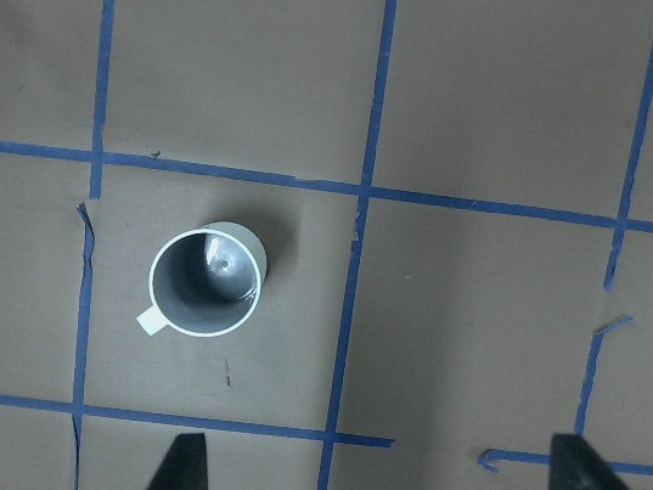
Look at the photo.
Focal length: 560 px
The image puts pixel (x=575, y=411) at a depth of 0.543 meters.
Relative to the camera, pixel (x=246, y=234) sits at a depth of 0.489 meters.
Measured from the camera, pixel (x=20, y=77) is 0.490 meters away.
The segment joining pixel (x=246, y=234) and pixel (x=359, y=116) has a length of 0.145 meters.
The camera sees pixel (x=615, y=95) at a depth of 0.504 meters.
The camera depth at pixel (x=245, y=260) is 0.518 meters.
